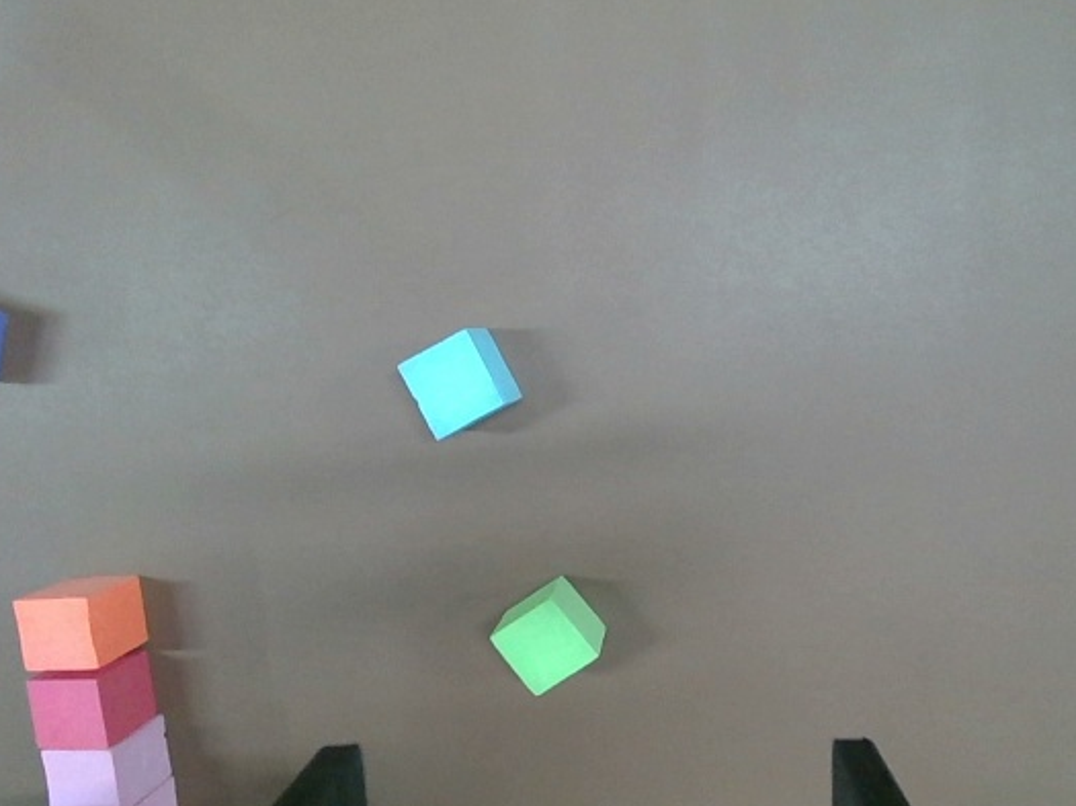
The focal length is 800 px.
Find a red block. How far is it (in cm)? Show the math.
Location: (83, 710)
Opposite edges: (86, 674), (104, 747)
Apparent span = √((104 − 86)² + (747 − 674)²) = 75 px
True span ≈ 6.2 cm
Depth = focal length × true span ÷ apparent span = 800 × 6.2 ÷ 75 = 66.1 cm
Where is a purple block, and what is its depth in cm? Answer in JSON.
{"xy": [113, 778], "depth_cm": 63.5}
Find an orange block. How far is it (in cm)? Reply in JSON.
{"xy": [78, 624], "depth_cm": 61.6}
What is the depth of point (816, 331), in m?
0.609
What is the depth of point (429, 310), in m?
0.623
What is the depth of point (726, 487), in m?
0.634
